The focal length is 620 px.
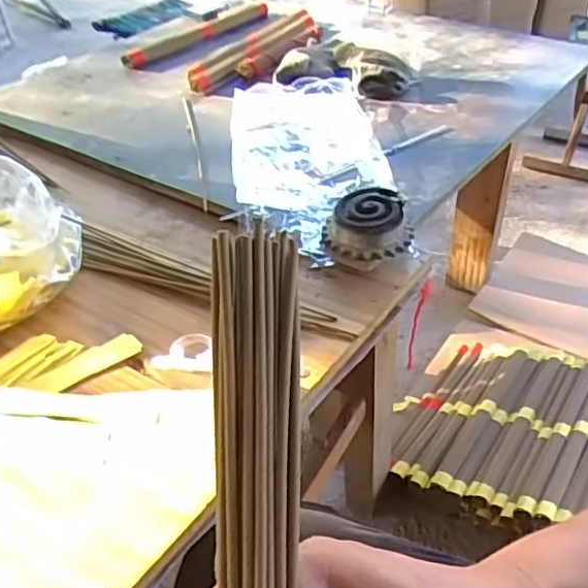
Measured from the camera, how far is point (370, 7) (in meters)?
1.19

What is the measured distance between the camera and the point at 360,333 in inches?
21.49

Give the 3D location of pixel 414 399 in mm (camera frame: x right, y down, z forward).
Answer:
(200, 176, 1013)

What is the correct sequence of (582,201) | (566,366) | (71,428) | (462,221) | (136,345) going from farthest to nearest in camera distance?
1. (582,201)
2. (462,221)
3. (566,366)
4. (136,345)
5. (71,428)

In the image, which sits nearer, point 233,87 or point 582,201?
point 233,87

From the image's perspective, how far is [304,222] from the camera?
63.8cm

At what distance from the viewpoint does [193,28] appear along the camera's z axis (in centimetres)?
117.3

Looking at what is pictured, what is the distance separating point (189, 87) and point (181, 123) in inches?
4.71

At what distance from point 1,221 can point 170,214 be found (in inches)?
6.78

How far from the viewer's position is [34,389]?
0.51 m

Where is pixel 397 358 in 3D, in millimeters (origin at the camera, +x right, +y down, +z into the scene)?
(184, 115, 1087)

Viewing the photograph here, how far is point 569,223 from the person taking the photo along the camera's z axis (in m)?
1.40

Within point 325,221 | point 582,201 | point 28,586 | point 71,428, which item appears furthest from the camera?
point 582,201

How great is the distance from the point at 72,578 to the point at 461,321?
35.19 inches

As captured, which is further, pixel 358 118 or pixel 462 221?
pixel 462 221

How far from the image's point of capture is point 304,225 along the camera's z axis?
633 millimetres

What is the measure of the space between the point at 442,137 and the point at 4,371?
0.56m

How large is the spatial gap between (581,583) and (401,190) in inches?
20.66

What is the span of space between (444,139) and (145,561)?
1.970ft

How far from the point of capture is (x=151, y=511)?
422 mm

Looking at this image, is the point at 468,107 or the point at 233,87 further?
the point at 233,87

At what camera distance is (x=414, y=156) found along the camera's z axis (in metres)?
0.75

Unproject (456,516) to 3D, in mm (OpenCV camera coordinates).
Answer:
(228, 312, 837)
